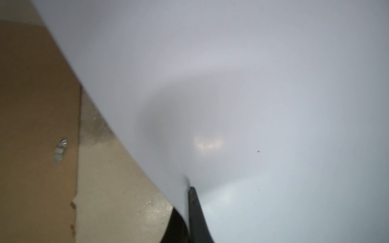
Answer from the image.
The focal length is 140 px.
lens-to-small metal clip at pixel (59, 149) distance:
15 centimetres.
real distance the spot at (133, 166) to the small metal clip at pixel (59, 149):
8 centimetres.
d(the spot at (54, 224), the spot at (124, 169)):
9 centimetres.
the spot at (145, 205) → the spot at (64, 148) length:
11 centimetres.
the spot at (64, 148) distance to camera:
15 centimetres.
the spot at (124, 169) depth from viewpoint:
16 centimetres.
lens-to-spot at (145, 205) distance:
16 centimetres.
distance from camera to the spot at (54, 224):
15 centimetres.
